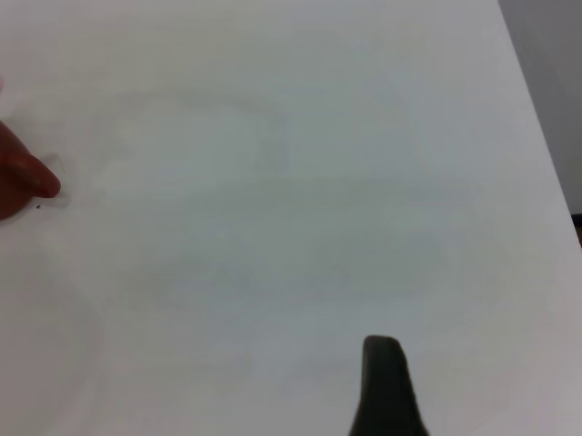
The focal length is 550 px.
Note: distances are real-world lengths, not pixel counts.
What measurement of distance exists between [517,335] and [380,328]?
0.118 m

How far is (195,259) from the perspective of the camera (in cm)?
53.1

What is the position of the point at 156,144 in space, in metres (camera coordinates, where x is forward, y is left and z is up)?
(0.602, 0.140, 0.085)

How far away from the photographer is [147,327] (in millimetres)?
498

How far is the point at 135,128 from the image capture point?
0.613 m

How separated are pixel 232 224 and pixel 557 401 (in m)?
0.325

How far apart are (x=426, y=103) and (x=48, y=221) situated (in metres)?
0.421

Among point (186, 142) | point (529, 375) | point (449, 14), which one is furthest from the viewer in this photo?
point (449, 14)

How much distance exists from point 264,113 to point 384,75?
14.8 centimetres

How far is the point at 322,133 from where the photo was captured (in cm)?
60.4

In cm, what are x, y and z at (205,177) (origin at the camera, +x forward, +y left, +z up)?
(57.8, 8.4, 4.7)

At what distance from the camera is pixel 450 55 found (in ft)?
2.148

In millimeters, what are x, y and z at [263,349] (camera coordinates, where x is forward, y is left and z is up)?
(485, 20, -111)

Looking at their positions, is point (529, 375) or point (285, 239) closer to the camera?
point (529, 375)

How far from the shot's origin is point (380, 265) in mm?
522

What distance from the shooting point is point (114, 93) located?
0.640 meters

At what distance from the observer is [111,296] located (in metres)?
0.515

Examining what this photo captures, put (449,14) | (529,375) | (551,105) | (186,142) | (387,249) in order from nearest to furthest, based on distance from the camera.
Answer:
(529,375)
(387,249)
(186,142)
(449,14)
(551,105)

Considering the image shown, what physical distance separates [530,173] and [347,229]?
0.199 m

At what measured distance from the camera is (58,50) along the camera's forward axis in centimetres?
67.7

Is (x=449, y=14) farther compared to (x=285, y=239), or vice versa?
(x=449, y=14)

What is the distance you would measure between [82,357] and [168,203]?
0.550ft
